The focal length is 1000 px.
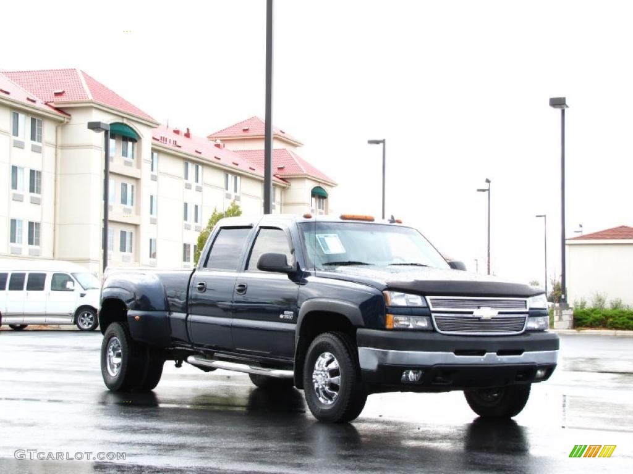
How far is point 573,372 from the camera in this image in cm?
1702

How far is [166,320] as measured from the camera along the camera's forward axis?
478 inches

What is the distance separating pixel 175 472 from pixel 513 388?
448 cm

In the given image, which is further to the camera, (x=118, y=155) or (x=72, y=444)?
(x=118, y=155)

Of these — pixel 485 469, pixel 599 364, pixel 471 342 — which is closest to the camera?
pixel 485 469

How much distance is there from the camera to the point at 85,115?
210 ft

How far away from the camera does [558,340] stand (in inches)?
398

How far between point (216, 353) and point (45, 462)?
4.16 meters

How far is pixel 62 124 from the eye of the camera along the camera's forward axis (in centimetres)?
6456

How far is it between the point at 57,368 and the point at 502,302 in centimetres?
941

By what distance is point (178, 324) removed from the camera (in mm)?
11953

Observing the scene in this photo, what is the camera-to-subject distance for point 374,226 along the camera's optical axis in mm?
11430

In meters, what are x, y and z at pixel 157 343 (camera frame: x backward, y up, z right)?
(-12.25, -1.30, -1.94)

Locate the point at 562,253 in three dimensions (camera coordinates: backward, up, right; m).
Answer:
(-36.91, -0.60, 9.02)

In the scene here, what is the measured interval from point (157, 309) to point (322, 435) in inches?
152

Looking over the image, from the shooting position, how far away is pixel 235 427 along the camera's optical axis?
31.4ft

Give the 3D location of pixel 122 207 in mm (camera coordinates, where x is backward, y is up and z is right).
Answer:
(-69188, 2022, -13344)

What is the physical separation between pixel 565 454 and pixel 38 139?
2289 inches

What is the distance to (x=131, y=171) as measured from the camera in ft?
228

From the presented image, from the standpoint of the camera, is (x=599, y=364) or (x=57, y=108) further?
(x=57, y=108)

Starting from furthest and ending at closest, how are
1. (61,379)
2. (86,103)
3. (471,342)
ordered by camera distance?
1. (86,103)
2. (61,379)
3. (471,342)

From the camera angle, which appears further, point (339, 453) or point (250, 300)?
point (250, 300)

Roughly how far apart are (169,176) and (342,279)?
6823cm
